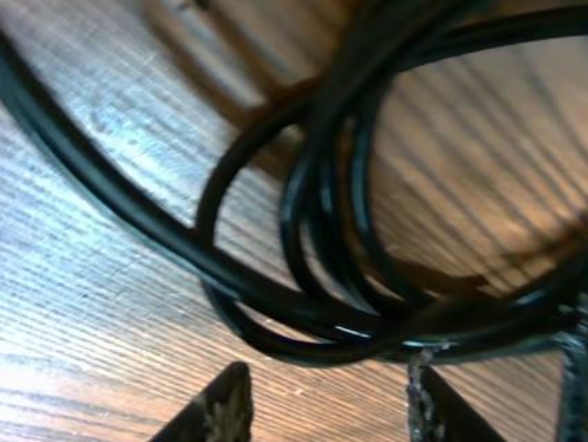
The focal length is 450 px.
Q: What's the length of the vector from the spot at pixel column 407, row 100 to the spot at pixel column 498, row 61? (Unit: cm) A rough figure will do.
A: Approximately 2 cm
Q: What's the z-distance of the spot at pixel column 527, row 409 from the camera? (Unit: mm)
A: Approximately 168 mm
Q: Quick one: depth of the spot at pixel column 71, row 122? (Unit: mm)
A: Approximately 95 mm
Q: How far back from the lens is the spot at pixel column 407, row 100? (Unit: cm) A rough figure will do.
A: Approximately 9 cm
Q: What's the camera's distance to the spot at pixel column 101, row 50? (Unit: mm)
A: Approximately 87 mm
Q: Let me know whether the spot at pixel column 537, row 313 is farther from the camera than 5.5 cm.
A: Yes
